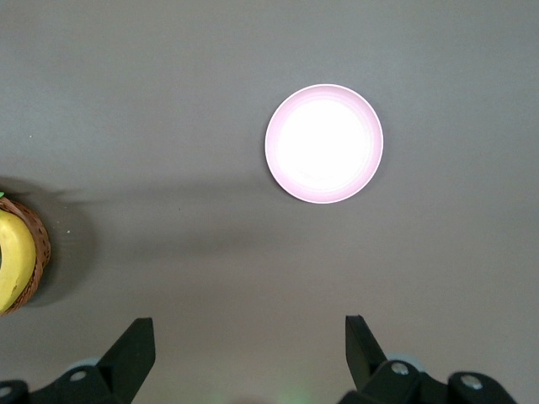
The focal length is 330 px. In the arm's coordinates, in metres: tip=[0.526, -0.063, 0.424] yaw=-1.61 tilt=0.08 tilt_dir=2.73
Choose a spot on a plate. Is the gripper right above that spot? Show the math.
Plate: pixel (324, 138)
Spot straight below the gripper: (270, 191)
Error right in the image ≈ 0.093 m
Error up in the image ≈ 0.092 m
Image right, in the arm's axes = (cos(yaw), sin(yaw)) = (cos(-1.61), sin(-1.61)) = (-0.039, -0.999)
Image up, in the arm's axes = (-sin(yaw), cos(yaw)) = (0.999, -0.039)
Move = error right × image right + error up × image up = 0.093 × (-0.039, -0.999) + 0.092 × (0.999, -0.039) = (0.088, -0.096) m
Target = tip + move = (0.526, -0.063) + (0.088, -0.096) = (0.614, -0.159) m
Distance to move = √(0.088² + (-0.096)²) = 0.130 m
Lined up (within 0.02 m)? 0.130 ≥ 0.02, so no
